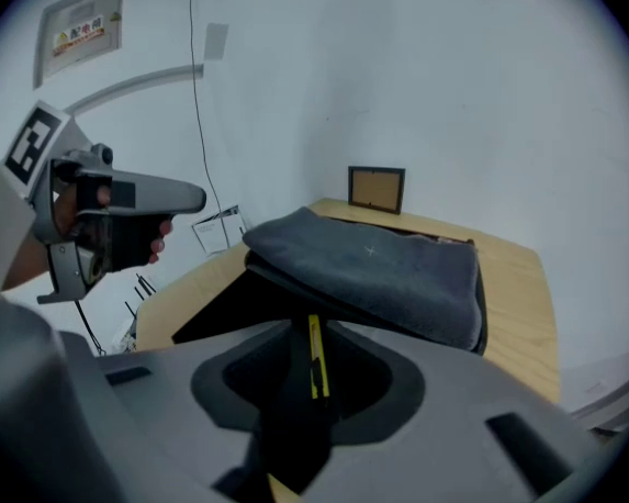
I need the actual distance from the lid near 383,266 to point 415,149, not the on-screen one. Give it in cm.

31 cm

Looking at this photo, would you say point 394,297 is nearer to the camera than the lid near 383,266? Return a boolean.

true

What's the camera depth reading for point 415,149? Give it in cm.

28 cm

